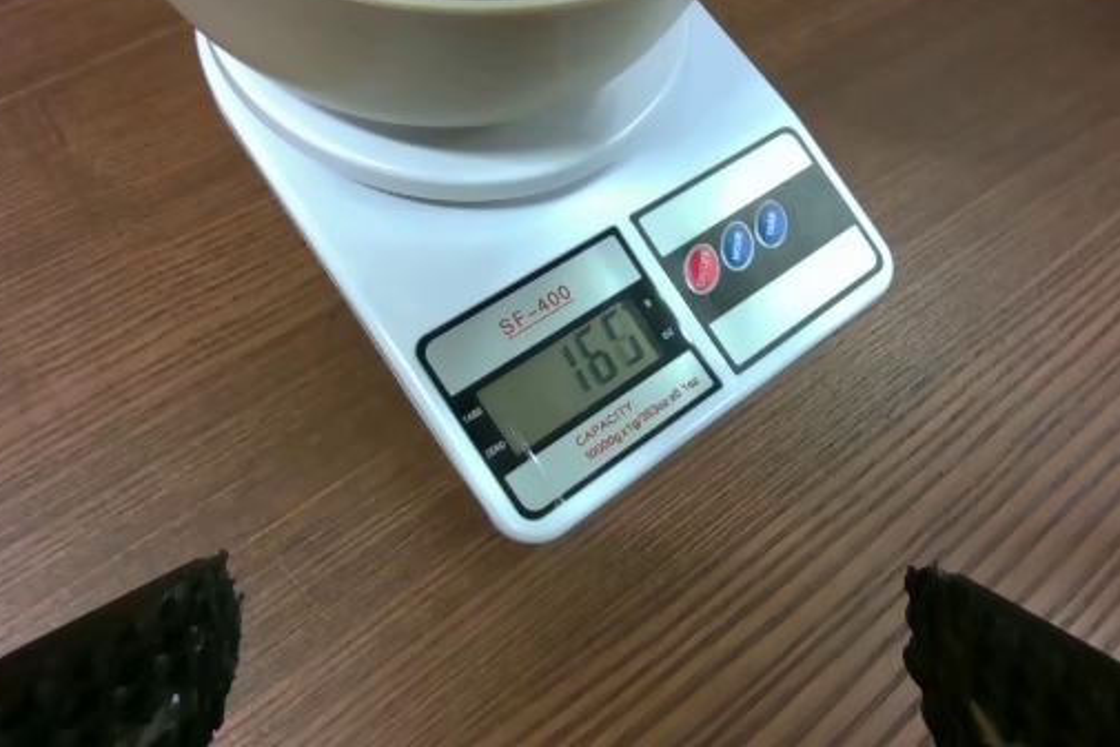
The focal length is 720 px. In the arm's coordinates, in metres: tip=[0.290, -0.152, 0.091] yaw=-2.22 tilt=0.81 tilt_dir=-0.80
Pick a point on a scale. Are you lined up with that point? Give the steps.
Scale: at (389, 260)
Spot straight below the gripper: (523, 605)
Gap right in the image ≈ -0.042 m
Gap up in the image ≈ 0.086 m
Image right, in the arm's axes = (cos(yaw), sin(yaw)) = (cos(-2.22), sin(-2.22)) = (-0.605, -0.797)
Image up, in the arm's axes = (-sin(yaw), cos(yaw)) = (0.797, -0.605)
Move = gap right * image right + gap up * image up = -0.042 * (-0.605, -0.797) + 0.086 * (0.797, -0.605) = (0.094, -0.019) m
Goal = tip + move = (0.290, -0.152) + (0.094, -0.019) = (0.384, -0.171) m
Length of the move = sqrt(0.094^2 + (-0.019)^2) = 0.096 m
Lined up (within 0.02 m)? 0.096 >= 0.02, so no
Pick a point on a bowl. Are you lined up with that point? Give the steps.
Bowl: at (433, 60)
Spot straight below the gripper: (523, 605)
Gap right in the image ≈ -0.029 m
Gap up in the image ≈ 0.097 m
Image right, in the arm's axes = (cos(yaw), sin(yaw)) = (cos(-2.22), sin(-2.22)) = (-0.605, -0.797)
Image up, in the arm's axes = (-sin(yaw), cos(yaw)) = (0.797, -0.605)
Move = gap right * image right + gap up * image up = -0.029 * (-0.605, -0.797) + 0.097 * (0.797, -0.605) = (0.095, -0.036) m
Goal = tip + move = (0.290, -0.152) + (0.095, -0.036) = (0.385, -0.188) m
Length of the move = sqrt(0.095^2 + (-0.036)^2) = 0.102 m
Lined up (within 0.02 m)? 0.102 >= 0.02, so no
